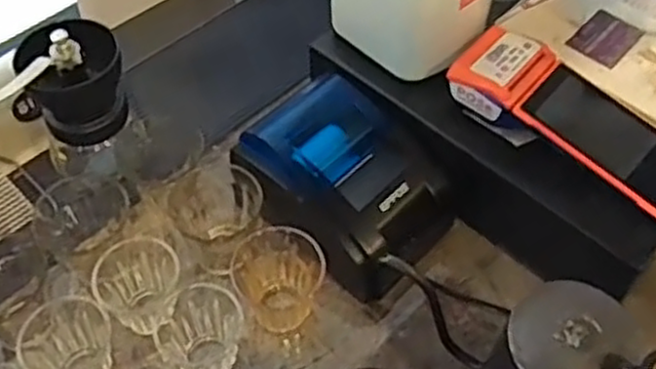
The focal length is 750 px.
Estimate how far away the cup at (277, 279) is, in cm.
64.6
